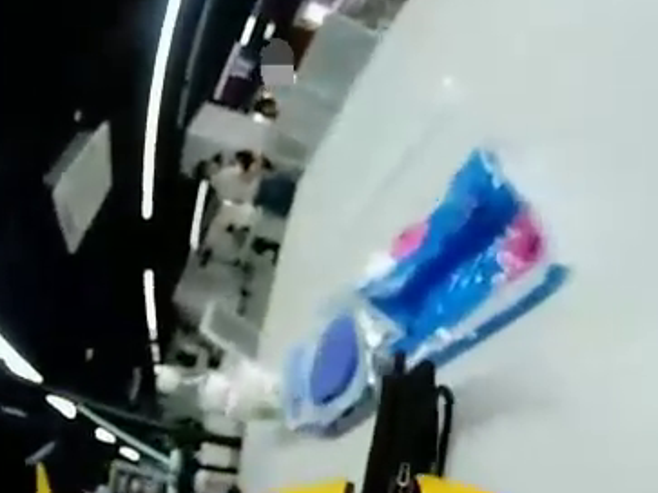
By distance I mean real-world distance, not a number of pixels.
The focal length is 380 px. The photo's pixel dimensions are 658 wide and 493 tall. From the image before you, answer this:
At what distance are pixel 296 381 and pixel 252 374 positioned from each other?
0.052 m

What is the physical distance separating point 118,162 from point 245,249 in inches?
78.04

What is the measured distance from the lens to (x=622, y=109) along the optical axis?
126mm

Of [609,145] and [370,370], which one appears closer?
[609,145]

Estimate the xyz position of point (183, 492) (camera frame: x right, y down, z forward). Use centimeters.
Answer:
(-33.6, 51.6, 67.0)

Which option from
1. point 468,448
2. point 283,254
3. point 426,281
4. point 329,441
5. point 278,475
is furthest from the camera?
point 283,254

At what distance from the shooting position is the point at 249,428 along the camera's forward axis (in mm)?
711

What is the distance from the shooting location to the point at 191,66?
426.6 cm

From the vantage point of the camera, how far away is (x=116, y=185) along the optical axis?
3929mm

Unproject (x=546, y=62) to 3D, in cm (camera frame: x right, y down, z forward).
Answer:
(12.8, -12.1, 19.1)

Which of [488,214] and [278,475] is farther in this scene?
[278,475]

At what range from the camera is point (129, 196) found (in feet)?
14.044

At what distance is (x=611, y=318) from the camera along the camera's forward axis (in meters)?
0.106

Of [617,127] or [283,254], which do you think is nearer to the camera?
[617,127]

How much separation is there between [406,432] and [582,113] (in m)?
0.167

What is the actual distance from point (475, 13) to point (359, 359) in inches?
14.03

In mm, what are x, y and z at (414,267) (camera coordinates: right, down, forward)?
(48, 11, 211)

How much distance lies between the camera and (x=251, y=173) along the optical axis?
372.7cm

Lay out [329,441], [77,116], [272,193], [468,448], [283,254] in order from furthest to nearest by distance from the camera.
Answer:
[272,193] > [77,116] > [283,254] > [329,441] > [468,448]

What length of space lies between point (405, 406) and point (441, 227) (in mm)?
106

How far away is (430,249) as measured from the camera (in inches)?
7.89

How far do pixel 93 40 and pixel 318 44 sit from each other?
2.744 meters

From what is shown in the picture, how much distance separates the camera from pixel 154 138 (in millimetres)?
4335
